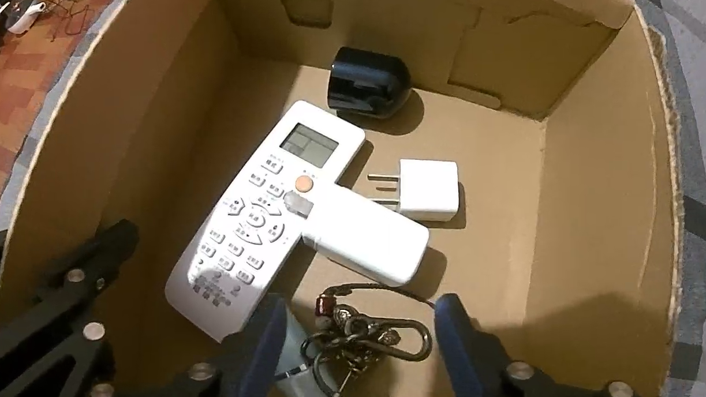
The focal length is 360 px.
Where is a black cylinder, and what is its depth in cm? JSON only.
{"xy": [369, 90], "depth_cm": 17.9}
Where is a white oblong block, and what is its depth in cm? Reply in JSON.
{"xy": [369, 240], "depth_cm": 14.6}
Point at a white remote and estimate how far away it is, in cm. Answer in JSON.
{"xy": [265, 214], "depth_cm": 17.2}
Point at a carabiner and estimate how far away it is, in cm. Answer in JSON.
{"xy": [369, 339], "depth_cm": 16.5}
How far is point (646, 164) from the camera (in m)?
0.100
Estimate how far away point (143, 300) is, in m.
0.169
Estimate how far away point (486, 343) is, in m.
0.089
